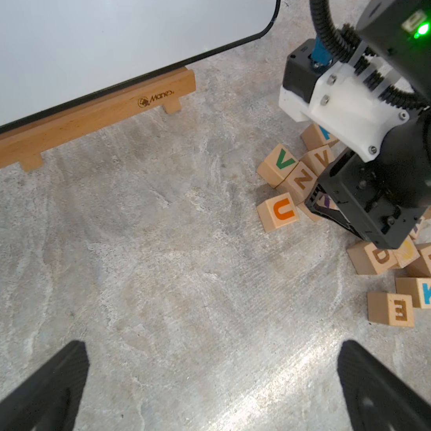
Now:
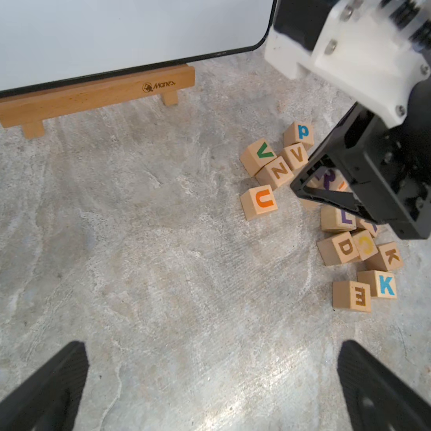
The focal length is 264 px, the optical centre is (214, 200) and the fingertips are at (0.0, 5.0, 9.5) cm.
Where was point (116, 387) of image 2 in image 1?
[139, 426]
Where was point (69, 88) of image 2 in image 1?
[59, 117]
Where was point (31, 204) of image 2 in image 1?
[37, 242]
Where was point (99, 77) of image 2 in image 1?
[91, 98]
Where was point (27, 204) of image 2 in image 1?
[33, 241]
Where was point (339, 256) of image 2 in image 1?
[374, 266]
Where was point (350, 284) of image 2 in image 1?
[388, 297]
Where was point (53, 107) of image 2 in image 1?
[44, 140]
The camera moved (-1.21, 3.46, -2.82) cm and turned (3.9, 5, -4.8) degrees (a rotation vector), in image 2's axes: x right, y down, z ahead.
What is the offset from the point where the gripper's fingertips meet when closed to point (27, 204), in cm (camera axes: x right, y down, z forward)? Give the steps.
In image 1: (33, 241)
Lens distortion: small
Without the rotation = (33, 241) rotated by (-3.9, -5, 4.8) degrees = (-9, 245)
Parallax in y = 245 − 204 = 41 px
Pixels from centre = 245 − 200 = 45 px
Depth = (focal length × move down − pixels from centre × move ahead) ÷ parallax = (264 × 3.46 − 45 × (-2.82)) ÷ 41 = (913.44 − (-126.9)) ÷ 41 = 1040.34 ÷ 41 = 25.4 cm
Right of the camera = (x − centre x) × depth ÷ focal length = (27 − 214) × 25.4 ÷ 264 = -18.0 cm
Down from the camera = (y − centre y) × depth ÷ focal length = (204 − 200) × 25.4 ÷ 264 = 0.4 cm
From the fingertips = (right, down, depth) − fingertips = (-18.0, 0.4, 25.4) − (0.0, 5.0, 9.5) = (-18.0, -4.6, 15.9) cm
Is that point where the fingertips would close? no
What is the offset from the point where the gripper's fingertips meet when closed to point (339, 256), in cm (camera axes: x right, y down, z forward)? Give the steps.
In image 1: (374, 266)
Lens distortion: small
Without the rotation = (374, 266) rotated by (-3.9, -5, 4.8) degrees = (340, 294)
Parallax in y = 294 − 256 = 38 px
Pixels from centre = 294 − 200 = 94 px
Depth = (focal length × move down − pixels from centre × move ahead) ÷ parallax = (264 × 3.46 − 94 × (-2.82)) ÷ 38 = (913.44 − (-265.08)) ÷ 38 = 1178.52 ÷ 38 = 31.0 cm
Right of the camera ≈ 14.7 cm
Down from the camera ≈ 6.2 cm
From the fingertips = (right, down, depth) − fingertips = (14.7, 6.2, 31.0) − (0.0, 5.0, 9.5) = (14.7, 1.2, 21.5) cm
Is that point where the fingertips would close? no
